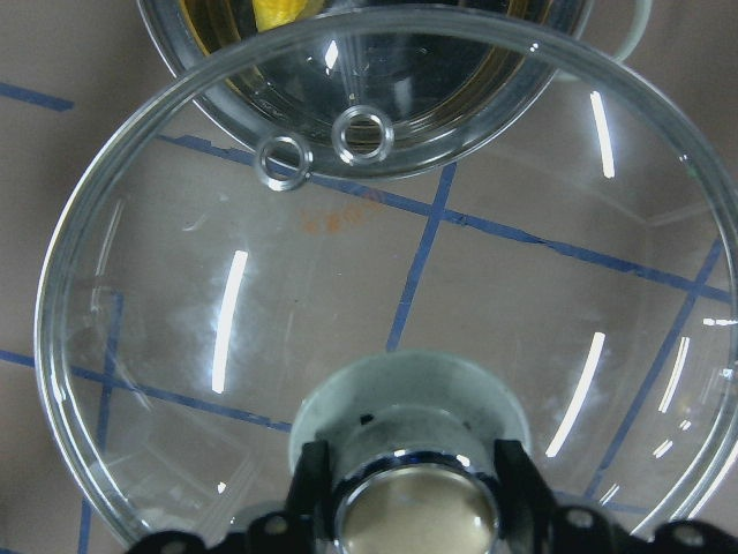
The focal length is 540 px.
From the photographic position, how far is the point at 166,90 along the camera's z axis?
6.27 inches

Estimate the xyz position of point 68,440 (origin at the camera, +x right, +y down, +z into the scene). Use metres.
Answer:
(-0.106, 0.057, 0.187)

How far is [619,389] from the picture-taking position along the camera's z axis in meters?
0.49

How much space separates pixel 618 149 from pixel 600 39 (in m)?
0.08

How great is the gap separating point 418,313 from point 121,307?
26.3 cm

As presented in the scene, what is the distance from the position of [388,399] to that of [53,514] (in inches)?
22.22

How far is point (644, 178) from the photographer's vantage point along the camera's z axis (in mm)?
431

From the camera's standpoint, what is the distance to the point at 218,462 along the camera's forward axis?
523 millimetres

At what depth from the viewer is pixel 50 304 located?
6.92 inches

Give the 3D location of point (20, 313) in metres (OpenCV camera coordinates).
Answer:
(-0.316, 0.033, 0.481)

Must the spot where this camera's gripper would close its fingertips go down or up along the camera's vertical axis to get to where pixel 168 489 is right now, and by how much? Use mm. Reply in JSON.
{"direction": "down", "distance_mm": 147}

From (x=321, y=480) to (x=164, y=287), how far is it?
1.241 ft

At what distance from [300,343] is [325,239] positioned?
0.10 meters

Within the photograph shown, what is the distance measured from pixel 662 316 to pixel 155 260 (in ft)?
1.46

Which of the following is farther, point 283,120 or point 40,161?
point 40,161

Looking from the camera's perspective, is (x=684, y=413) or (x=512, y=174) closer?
(x=512, y=174)

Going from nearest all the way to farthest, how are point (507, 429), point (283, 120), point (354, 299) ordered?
point (507, 429) < point (283, 120) < point (354, 299)

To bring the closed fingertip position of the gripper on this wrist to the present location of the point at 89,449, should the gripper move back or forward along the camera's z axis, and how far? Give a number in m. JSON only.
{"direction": "forward", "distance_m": 0.033}

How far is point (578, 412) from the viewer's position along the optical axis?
500 millimetres

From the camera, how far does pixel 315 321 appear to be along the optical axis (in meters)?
0.48

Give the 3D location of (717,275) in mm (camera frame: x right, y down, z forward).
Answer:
(295, -2, 455)

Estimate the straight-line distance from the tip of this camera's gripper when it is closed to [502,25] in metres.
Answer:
0.14

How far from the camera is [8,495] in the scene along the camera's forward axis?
0.55m

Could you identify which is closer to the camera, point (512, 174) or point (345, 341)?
point (512, 174)

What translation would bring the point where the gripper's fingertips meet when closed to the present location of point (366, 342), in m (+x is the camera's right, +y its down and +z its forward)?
(-0.016, 0.001, 0.322)

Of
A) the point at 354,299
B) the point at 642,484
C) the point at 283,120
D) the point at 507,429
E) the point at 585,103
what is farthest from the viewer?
the point at 642,484

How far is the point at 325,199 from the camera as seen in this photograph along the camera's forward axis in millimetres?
443
